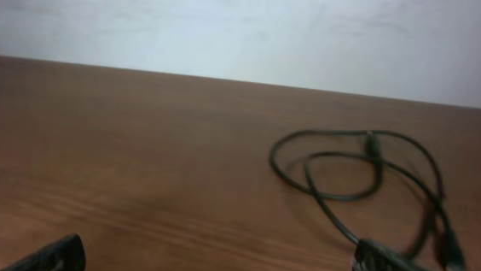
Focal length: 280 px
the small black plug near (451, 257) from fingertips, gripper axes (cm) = right 21.1, down 12.1 and forward 11.9
